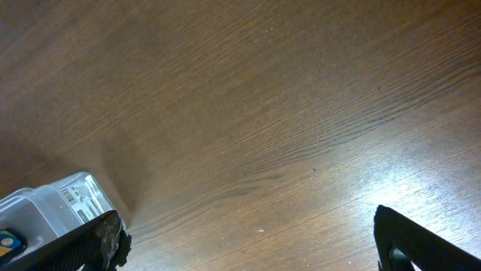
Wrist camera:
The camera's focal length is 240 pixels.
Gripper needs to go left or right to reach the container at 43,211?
left

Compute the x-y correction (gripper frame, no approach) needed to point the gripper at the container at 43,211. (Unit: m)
left 0.214 m; down 0.115 m

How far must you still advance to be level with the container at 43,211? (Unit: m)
~0.132 m

